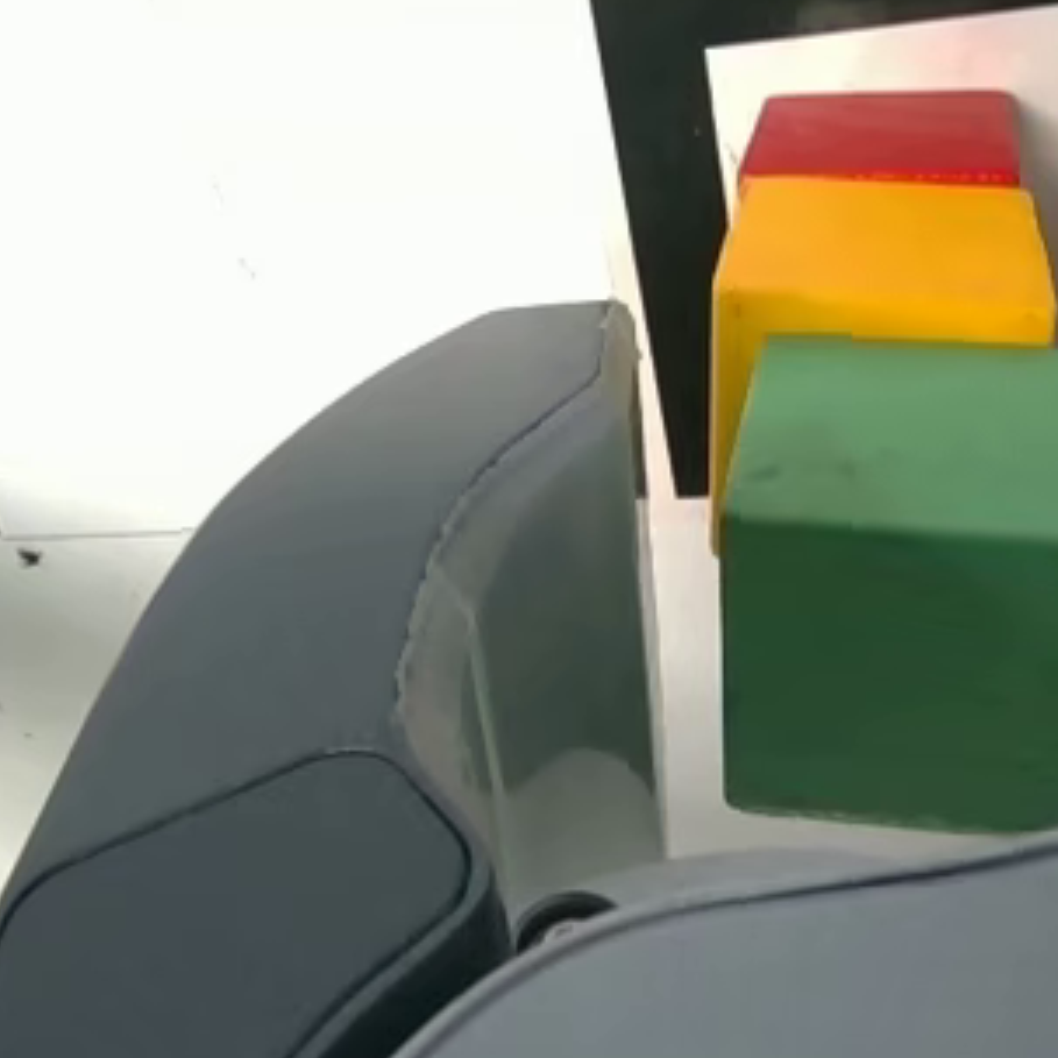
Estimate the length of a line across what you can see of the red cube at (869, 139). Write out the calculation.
Physical span ≈ 4.0 cm
Endpoints: (752, 139), (1017, 139)
Apparent span = 1017 - 752 = 265 px
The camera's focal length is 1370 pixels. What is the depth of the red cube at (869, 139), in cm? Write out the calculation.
Depth = focal length * physical span / apparent span = 1370 * 4.0 / 265 = 20.7 cm
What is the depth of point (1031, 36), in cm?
21.7
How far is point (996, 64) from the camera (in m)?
0.22
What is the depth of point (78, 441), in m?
0.30
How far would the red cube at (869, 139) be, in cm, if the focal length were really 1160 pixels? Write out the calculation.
Depth = focal length * physical span / apparent span = 1160 * 4.0 / 265 = 17.5 cm
